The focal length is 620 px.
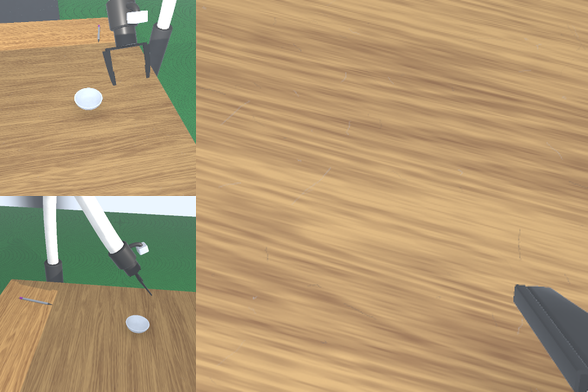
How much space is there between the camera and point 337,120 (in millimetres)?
279

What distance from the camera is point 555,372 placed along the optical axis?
0.843 ft

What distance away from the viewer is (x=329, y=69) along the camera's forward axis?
0.288m

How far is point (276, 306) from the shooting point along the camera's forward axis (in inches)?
9.59

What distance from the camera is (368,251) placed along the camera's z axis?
259 millimetres

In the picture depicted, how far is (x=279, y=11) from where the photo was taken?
295mm

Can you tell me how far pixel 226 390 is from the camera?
0.228 metres

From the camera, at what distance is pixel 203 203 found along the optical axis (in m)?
0.253
